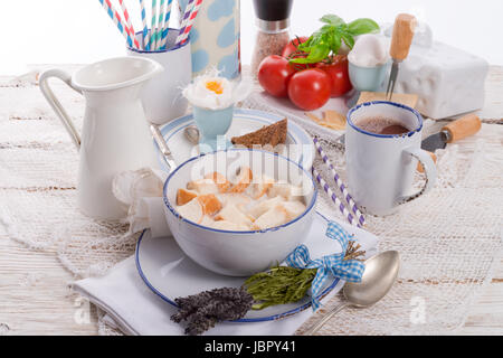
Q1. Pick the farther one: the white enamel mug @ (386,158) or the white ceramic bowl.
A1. white enamel mug

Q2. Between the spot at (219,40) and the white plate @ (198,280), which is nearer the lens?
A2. white plate @ (198,280)

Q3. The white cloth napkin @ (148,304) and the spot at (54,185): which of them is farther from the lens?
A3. spot at (54,185)

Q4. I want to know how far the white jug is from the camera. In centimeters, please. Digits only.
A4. 84.2

